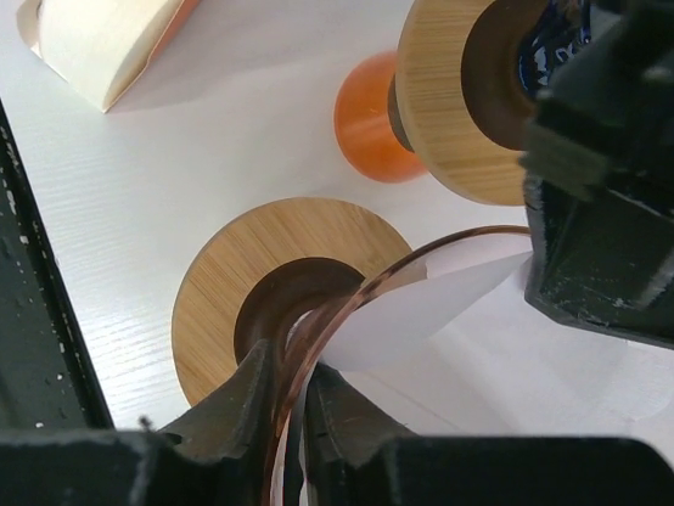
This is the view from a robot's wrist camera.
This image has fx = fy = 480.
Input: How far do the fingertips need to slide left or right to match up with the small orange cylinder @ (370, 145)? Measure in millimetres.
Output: 53 mm right
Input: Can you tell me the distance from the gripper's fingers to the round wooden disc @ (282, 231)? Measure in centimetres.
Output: 6.4 cm
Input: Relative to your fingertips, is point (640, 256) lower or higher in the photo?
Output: higher
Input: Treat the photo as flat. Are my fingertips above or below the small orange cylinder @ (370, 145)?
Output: below
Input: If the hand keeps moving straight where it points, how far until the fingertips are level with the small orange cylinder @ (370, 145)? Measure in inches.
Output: 7.4 in
